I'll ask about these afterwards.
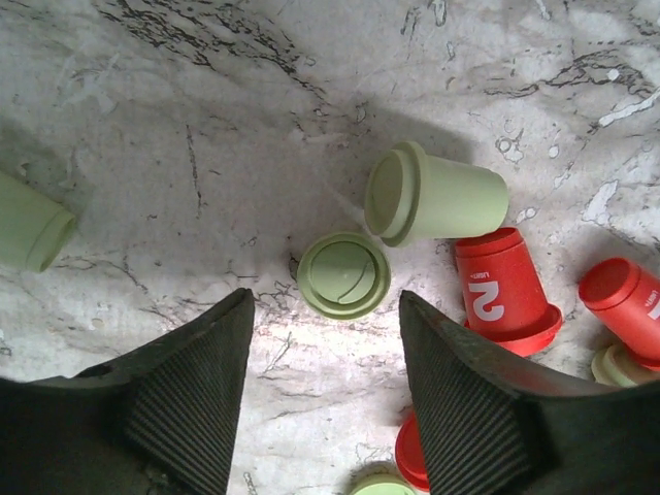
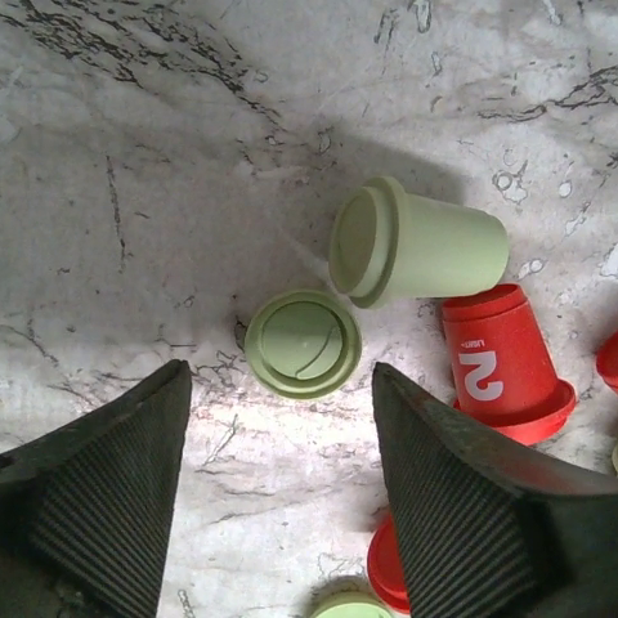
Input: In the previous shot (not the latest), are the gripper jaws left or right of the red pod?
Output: left
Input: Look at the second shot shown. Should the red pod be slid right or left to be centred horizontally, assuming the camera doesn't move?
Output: left
